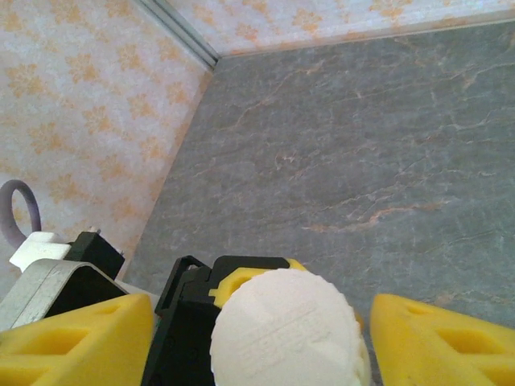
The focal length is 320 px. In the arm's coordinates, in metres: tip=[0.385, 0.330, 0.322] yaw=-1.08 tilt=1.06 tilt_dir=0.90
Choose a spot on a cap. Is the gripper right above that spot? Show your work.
Cap: pixel (286, 330)
Spot straight below the gripper: (262, 308)
Error right in the picture ≈ 0.010 m
Error up in the picture ≈ -0.007 m
Picture right, in the arm's axes = (cos(yaw), sin(yaw)) = (cos(-1.08), sin(-1.08)) = (0.471, -0.882)
Picture up, in the arm's axes = (-sin(yaw), cos(yaw)) = (0.882, 0.471)
Move = error right * picture right + error up * picture up = 0.010 * (0.471, -0.882) + (-0.007) * (0.882, 0.471) = (-0.001, -0.012) m
New position = tip + move = (0.385, 0.330) + (-0.001, -0.012) = (0.384, 0.318) m
Length of the move = sqrt((-0.001)^2 + (-0.012)^2) = 0.012 m
Lined up (within 0.02 m)? 0.012 < 0.02, so yes
